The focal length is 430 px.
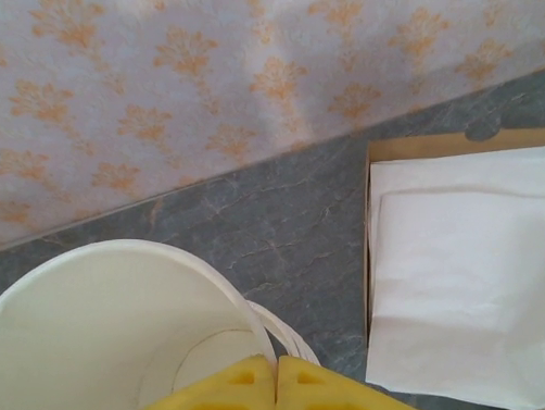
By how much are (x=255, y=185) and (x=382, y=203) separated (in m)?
0.150

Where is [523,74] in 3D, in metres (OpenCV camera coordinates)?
(0.286, -0.148, 0.479)

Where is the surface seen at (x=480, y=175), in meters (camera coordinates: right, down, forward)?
(0.198, -0.028, 0.400)

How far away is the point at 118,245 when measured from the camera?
10.4 cm

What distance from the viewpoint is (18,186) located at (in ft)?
1.573

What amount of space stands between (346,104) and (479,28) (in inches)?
5.78

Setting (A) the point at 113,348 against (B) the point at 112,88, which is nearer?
(A) the point at 113,348

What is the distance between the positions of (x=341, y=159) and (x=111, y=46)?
10.12 inches

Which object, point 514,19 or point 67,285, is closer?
point 67,285

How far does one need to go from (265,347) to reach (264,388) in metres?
0.014

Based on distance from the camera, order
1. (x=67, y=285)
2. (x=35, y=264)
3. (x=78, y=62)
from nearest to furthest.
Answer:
1. (x=67, y=285)
2. (x=78, y=62)
3. (x=35, y=264)

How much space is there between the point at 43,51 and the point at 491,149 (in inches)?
16.04

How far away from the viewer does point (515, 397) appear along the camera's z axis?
0.269m

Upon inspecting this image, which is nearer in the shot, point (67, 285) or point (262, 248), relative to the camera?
point (67, 285)

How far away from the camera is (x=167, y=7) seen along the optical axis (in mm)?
342

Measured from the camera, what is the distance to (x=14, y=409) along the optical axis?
112 millimetres

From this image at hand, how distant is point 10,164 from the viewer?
0.450 meters

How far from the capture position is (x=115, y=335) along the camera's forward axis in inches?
5.29

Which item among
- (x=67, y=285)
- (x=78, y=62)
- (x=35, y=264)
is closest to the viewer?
(x=67, y=285)

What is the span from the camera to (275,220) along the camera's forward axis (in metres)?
0.462

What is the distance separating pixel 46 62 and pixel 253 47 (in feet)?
0.581

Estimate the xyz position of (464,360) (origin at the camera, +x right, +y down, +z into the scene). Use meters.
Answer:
(0.141, 0.114, 0.304)

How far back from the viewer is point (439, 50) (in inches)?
16.96
